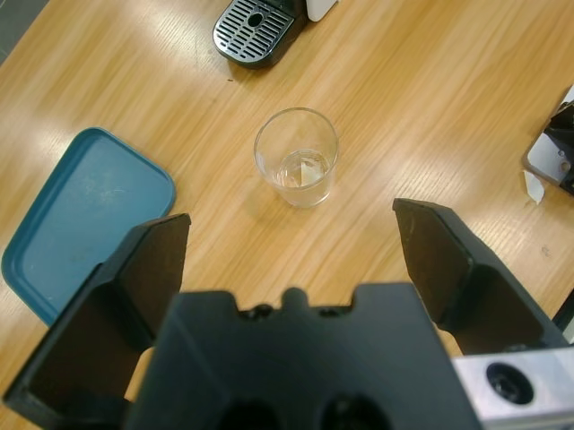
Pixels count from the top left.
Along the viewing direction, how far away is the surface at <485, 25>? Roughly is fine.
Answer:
about 29 centimetres
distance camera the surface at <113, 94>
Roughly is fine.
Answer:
about 36 centimetres
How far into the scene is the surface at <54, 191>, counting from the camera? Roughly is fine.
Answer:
about 35 centimetres
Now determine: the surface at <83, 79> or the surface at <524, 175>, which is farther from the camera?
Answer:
the surface at <83, 79>
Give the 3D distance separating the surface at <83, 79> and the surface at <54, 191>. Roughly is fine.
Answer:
about 16 centimetres
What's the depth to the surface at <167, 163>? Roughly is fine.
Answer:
about 33 centimetres
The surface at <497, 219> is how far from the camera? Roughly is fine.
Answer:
about 27 centimetres
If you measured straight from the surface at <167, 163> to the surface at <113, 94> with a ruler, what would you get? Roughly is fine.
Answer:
about 13 centimetres
